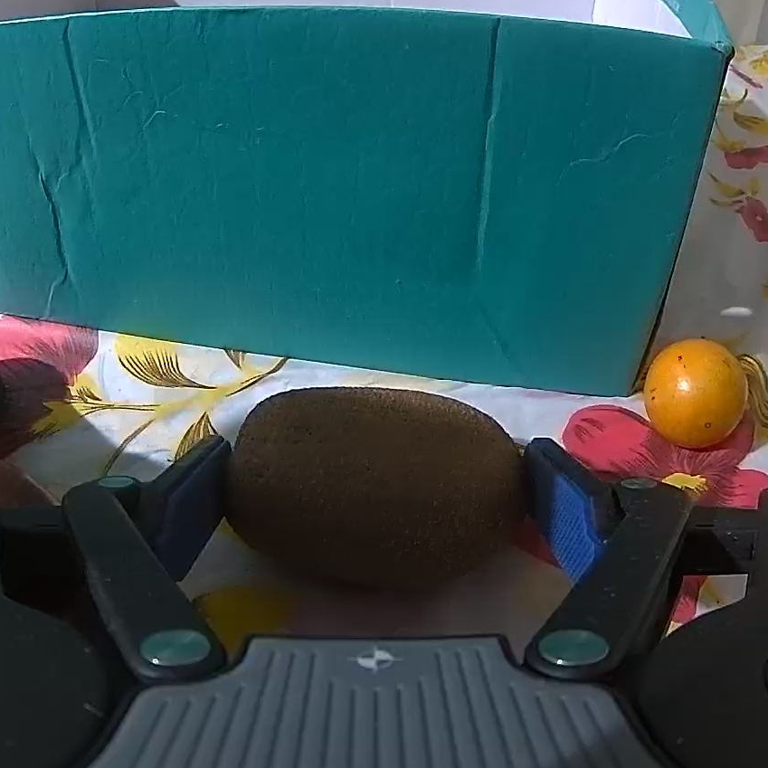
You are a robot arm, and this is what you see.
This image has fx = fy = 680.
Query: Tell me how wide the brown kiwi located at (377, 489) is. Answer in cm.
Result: Roughly 3.9 centimeters
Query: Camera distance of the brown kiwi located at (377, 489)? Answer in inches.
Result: Roughly 4.6 inches
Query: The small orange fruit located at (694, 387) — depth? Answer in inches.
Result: Roughly 6.4 inches
